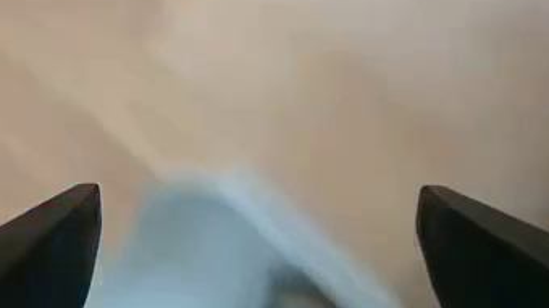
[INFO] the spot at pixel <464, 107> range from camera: 24.1 cm
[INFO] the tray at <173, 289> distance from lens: 27.2 cm
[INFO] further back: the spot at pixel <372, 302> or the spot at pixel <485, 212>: the spot at pixel <372, 302>
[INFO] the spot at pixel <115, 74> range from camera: 26.3 cm
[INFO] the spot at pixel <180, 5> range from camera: 25.4 cm
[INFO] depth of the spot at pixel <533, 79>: 23.5 cm
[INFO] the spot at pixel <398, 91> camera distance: 24.4 cm
